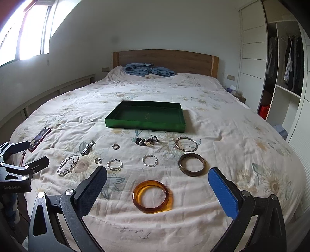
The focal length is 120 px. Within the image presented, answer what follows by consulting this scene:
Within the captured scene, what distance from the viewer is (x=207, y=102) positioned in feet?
2.409

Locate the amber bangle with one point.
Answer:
[153,196]

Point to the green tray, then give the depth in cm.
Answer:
(145, 126), 42.1 cm

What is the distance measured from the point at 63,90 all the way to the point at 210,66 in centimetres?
237.5

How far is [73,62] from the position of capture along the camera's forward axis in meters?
1.335

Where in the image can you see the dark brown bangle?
[191, 164]

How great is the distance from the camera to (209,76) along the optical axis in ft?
5.770

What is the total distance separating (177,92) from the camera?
3.076ft

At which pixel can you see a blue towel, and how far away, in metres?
[149,70], 1.559 metres

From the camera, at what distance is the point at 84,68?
64.65 inches

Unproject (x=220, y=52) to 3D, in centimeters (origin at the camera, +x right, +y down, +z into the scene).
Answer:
(111.5, -140.9, 153.7)

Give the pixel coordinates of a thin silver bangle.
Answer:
(186,144)

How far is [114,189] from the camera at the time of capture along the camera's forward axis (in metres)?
0.229

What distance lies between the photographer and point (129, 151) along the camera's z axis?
1.071 ft

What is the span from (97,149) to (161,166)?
20.1 centimetres

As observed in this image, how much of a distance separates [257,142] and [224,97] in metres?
0.683

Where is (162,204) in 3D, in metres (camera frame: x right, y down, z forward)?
(0.010, 0.143, 0.205)

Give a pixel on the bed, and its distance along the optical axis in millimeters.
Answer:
(232, 123), 495 millimeters

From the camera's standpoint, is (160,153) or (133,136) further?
(133,136)

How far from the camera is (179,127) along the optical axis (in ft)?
1.358

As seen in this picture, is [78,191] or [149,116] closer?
[78,191]

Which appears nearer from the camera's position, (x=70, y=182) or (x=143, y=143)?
(x=70, y=182)

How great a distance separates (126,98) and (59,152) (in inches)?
21.44
